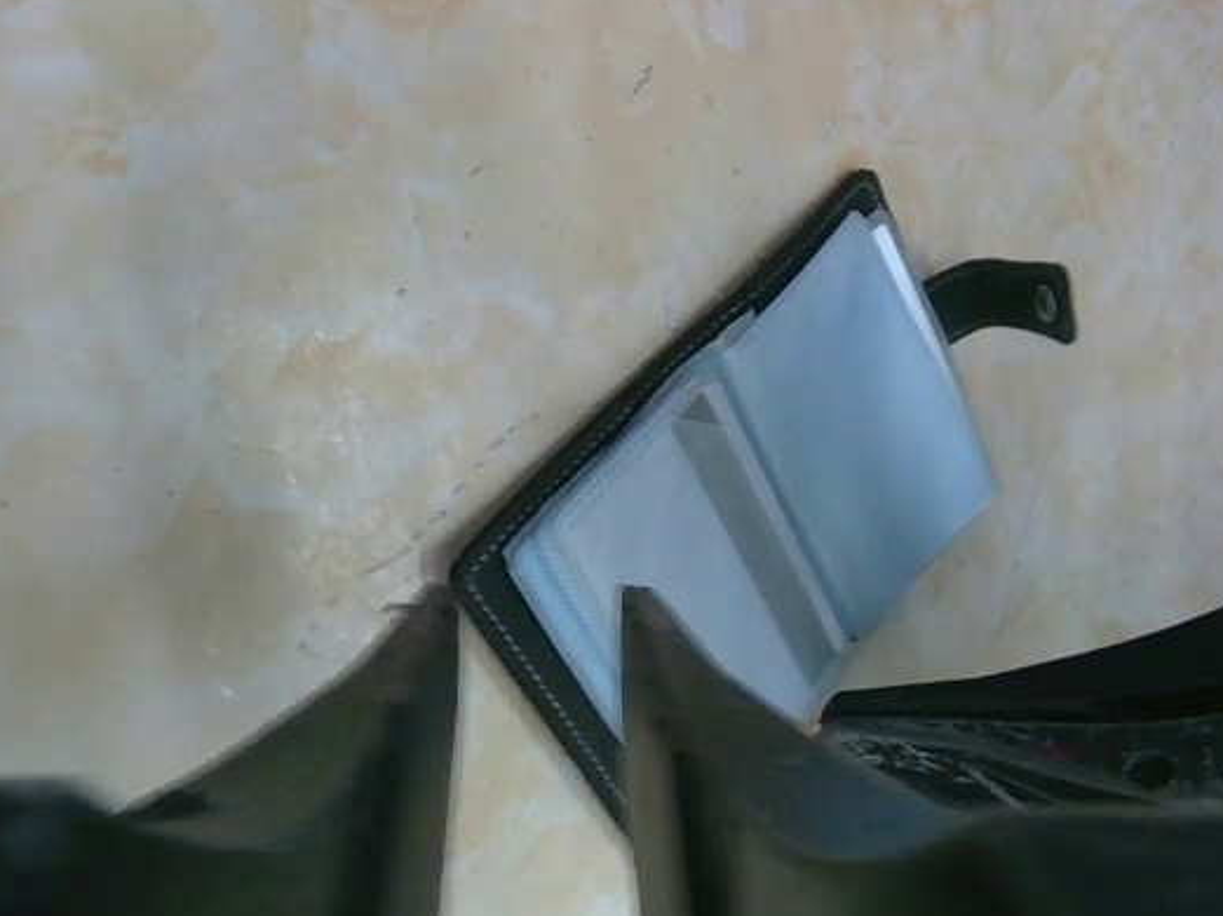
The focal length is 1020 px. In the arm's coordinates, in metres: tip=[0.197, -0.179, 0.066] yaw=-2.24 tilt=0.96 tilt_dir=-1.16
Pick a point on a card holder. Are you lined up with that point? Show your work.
Card holder: pixel (994, 292)
Spot straight below the gripper: (374, 565)
Gap right in the image ~ 0.179 m
Gap up in the image ~ 0.062 m
Image right, in the arm's axes = (cos(yaw), sin(yaw)) = (cos(-2.24), sin(-2.24)) = (-0.620, -0.784)
Image up, in the arm's axes = (-sin(yaw), cos(yaw)) = (0.784, -0.620)
Move = gap right * image right + gap up * image up = 0.179 * (-0.620, -0.784) + 0.062 * (0.784, -0.620) = (-0.062, -0.179) m
New position = tip + move = (0.197, -0.179) + (-0.062, -0.179) = (0.135, -0.358) m
Distance to move = sqrt((-0.062)**2 + (-0.179)**2) = 0.189 m
Lined up (within 0.02 m)? 0.189 >= 0.02, so no
